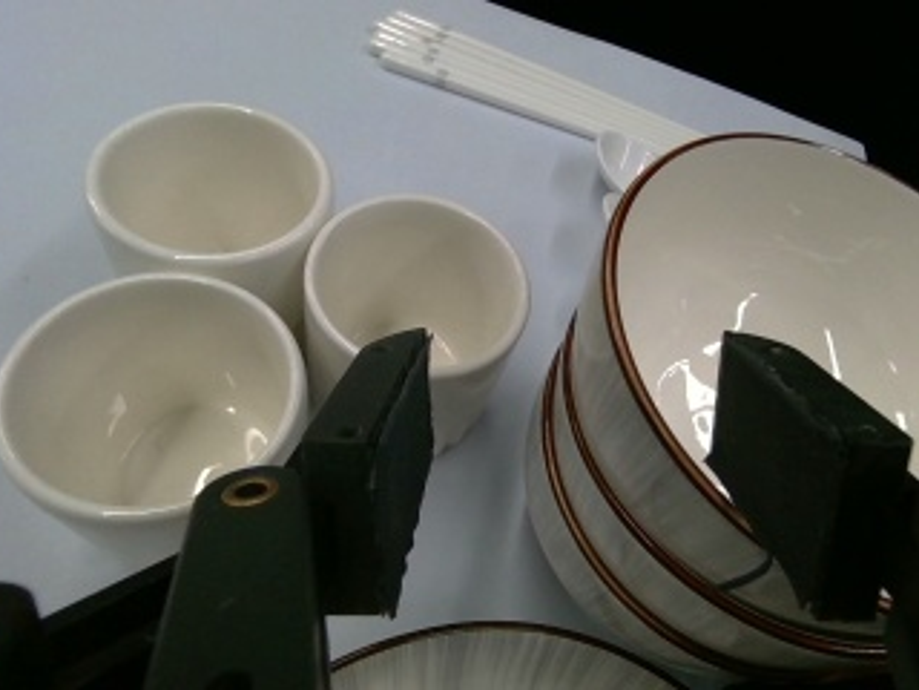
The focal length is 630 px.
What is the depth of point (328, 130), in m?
0.29
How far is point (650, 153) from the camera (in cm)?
31.7
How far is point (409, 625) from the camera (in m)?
0.19
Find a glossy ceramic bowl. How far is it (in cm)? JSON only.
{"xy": [501, 654], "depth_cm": 15.7}
